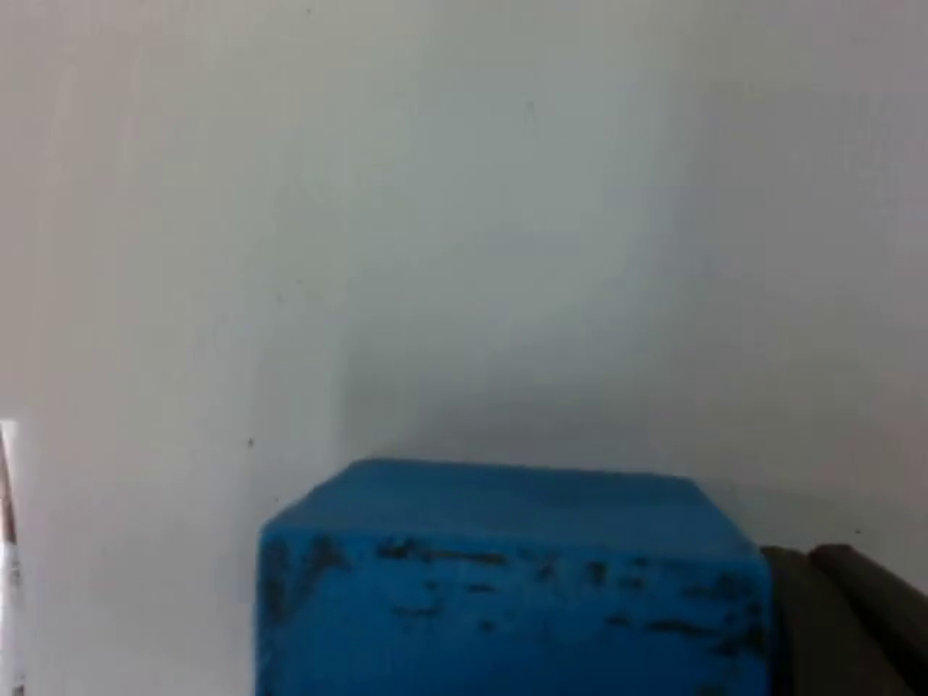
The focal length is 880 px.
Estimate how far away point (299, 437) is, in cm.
13.6
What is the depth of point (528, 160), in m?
0.131
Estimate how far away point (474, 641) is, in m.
0.081
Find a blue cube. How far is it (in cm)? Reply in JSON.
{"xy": [508, 579], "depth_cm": 8.1}
